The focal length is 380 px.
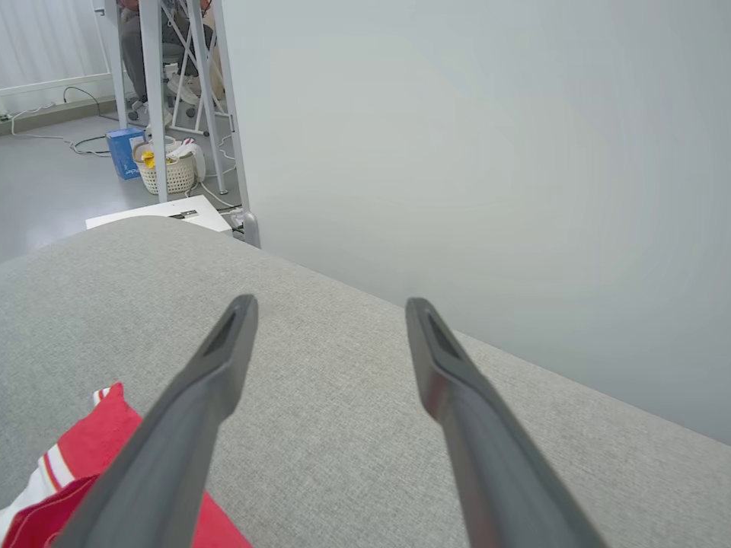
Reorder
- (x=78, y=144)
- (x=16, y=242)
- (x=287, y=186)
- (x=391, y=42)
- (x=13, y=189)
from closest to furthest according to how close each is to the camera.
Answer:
(x=391, y=42) → (x=287, y=186) → (x=16, y=242) → (x=13, y=189) → (x=78, y=144)

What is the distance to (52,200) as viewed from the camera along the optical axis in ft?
4.60

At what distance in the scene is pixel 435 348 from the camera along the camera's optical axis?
0.09 m

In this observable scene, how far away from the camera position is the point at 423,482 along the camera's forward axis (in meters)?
0.24

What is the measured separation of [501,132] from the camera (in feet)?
1.31

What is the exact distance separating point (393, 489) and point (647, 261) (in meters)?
0.32

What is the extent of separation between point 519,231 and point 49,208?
1.74 metres

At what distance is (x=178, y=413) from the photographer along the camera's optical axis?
66mm

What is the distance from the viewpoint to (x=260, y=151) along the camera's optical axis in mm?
589

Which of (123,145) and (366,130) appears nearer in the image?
(366,130)

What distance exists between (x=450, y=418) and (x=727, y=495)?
0.32 meters

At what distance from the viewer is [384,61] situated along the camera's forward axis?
42.5cm

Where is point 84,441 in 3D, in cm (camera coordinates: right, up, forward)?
(-16.9, -10.2, 20.4)

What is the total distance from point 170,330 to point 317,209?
30.6 centimetres

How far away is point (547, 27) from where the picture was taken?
340mm

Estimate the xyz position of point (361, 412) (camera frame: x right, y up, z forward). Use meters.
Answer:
(-0.004, -0.103, 0.280)

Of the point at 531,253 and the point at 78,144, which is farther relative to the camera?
the point at 78,144

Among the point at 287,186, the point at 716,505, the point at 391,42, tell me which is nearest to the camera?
the point at 716,505

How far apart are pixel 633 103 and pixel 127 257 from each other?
53.9 cm

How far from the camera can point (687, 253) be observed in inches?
14.36

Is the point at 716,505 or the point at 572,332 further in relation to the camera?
the point at 572,332

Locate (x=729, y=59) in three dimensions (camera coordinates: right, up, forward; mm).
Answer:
(270, 159, 294)

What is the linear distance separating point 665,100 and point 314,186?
0.40 metres
